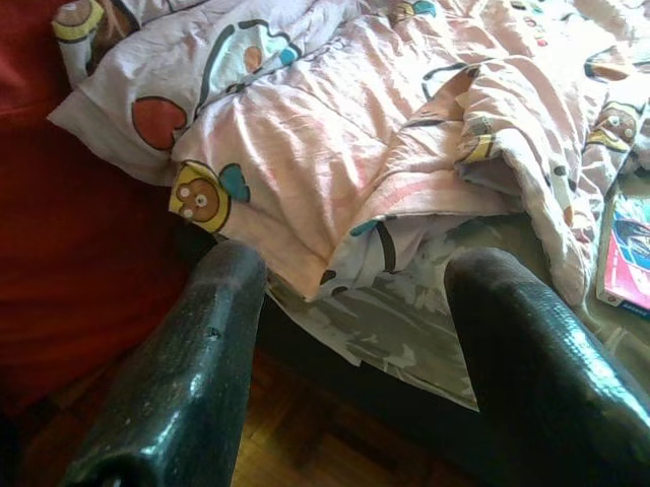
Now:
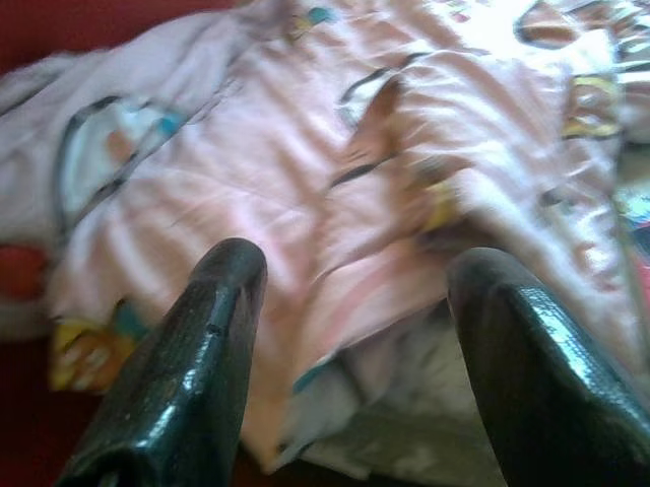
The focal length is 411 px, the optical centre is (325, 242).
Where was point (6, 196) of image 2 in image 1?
[174, 67]
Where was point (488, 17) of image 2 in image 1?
[564, 47]
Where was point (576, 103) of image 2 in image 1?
[605, 119]
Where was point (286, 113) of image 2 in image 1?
[380, 73]
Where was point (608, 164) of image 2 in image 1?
[614, 170]
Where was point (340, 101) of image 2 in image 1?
[423, 78]
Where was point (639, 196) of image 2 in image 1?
[632, 201]
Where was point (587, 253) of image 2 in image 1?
[575, 216]
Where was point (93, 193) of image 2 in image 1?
[227, 86]
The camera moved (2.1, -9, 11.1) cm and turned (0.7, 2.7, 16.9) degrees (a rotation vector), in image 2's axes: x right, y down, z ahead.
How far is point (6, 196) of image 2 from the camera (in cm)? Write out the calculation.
Same point in image 1: (174, 67)
Lens distortion: small
With the camera's turn undone = (174, 67) rotated by (-0.7, -2.7, -16.9) degrees = (108, 124)
Shift in x = 108 - 6 = 102 px
Pixels from centre = 108 - 325 = -217 px
Depth = (focal length * move right - pixels from centre * move ahead) / shift = (411 * 2.1 - (-217) * 11.1) / 102 = (863.1 - (-2408.7)) / 102 = 3271.8 / 102 = 32.1 cm
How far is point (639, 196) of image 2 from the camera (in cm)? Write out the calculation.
Same point in image 1: (632, 201)
Lens distortion: small
With the camera's turn undone = (632, 201) rotated by (-0.7, -2.7, -16.9) degrees = (579, 126)
Shift in y = 126 - 196 = -70 px
Pixels from centre = 126 - 242 = -116 px
Depth = (focal length * move down - pixels from centre * move ahead) / shift = (411 * (-9) - (-116) * 11.1) / (-70) = (-3699 - (-1287.6)) / (-70) = -2411.4 / (-70) = 34.4 cm
